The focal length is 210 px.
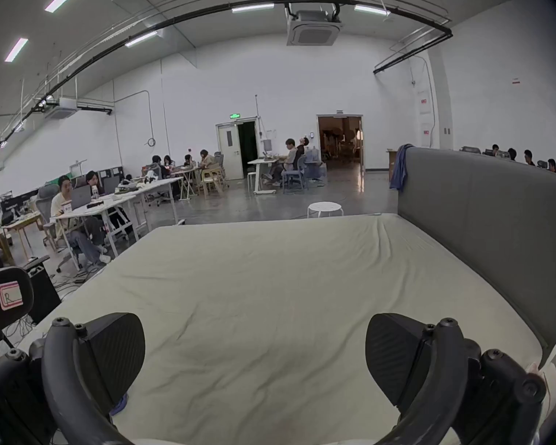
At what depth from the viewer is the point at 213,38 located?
16.514ft

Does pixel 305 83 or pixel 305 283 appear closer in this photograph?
pixel 305 283

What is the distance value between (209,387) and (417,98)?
9182 mm

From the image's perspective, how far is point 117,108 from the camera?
594.5 cm

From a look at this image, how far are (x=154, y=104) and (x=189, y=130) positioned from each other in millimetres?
1919

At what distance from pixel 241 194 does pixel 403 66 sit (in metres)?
7.804

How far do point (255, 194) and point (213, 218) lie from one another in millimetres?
1658

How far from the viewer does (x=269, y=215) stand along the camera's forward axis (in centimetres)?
330.1

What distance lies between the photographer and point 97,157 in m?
6.590

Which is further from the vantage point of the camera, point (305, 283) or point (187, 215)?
point (187, 215)

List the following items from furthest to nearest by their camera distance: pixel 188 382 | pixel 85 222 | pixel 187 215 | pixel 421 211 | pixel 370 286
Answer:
1. pixel 187 215
2. pixel 85 222
3. pixel 421 211
4. pixel 370 286
5. pixel 188 382

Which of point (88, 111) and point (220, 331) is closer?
point (220, 331)

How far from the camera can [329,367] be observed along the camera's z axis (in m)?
0.456

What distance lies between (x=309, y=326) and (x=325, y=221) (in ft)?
3.077

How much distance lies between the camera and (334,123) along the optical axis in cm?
690.1

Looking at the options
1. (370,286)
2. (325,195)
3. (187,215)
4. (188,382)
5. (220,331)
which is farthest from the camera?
(325,195)

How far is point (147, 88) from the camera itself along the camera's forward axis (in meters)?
5.783

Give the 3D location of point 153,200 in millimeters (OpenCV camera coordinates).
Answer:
(-3405, -585, 4976)

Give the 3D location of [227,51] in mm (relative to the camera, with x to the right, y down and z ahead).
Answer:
(-1587, -5990, 5503)

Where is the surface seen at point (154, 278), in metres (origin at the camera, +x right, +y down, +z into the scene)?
(-0.589, 0.279, 0.862)

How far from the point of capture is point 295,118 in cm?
641.9

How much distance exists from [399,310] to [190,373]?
2.224 ft

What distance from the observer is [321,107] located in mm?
6289
